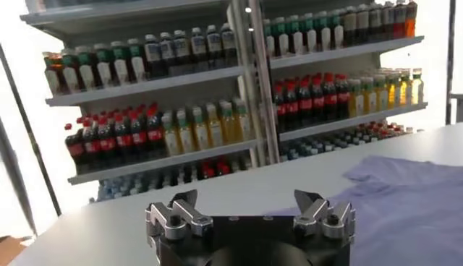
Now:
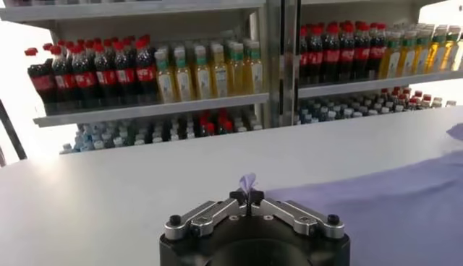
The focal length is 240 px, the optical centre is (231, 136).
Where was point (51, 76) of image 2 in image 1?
[82, 144]
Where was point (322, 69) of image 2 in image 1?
[299, 115]
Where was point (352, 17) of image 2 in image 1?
[322, 70]
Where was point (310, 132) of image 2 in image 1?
[272, 169]
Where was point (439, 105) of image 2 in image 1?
[410, 133]
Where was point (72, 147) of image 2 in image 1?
[95, 200]
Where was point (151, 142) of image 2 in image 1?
[161, 188]
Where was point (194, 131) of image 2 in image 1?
[198, 176]
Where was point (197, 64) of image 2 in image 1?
[195, 123]
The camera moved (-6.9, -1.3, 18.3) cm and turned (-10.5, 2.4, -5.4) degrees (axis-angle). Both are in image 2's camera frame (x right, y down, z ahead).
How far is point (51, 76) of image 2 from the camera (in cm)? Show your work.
Match in image 1: (82, 144)
Lens distortion: small
With the camera's turn undone = (82, 144) rotated by (10.5, -2.4, 5.4) degrees = (67, 84)
Disparity in x = 67 - 51 = 16 px
Pixels from centre = 67 - 231 = -164 px
Depth = (focal length × move right - pixels from centre × move ahead) / disparity = (240 × (-6.9) - (-164) × 18.3) / 16 = (-1656 - (-3001.2)) / 16 = 1345.2 / 16 = 84.1 cm
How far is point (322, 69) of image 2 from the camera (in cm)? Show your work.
Match in image 1: (299, 115)
Lens distortion: small
With the camera's turn undone = (299, 115) rotated by (10.5, -2.4, 5.4) degrees = (294, 76)
Disparity in x = 294 - 322 = -28 px
Pixels from centre = 294 - 231 = 63 px
Depth = (focal length × move right - pixels from centre × move ahead) / disparity = (240 × (-6.9) - 63 × 18.3) / (-28) = (-1656 - 1152.9) / (-28) = -2808.9 / (-28) = 100.3 cm
